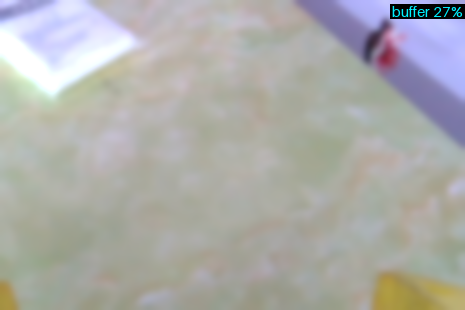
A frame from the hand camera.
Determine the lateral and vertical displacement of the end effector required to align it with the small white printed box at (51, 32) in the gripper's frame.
Left 92 millimeters and up 46 millimeters.
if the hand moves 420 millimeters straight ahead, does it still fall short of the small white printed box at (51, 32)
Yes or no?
No.
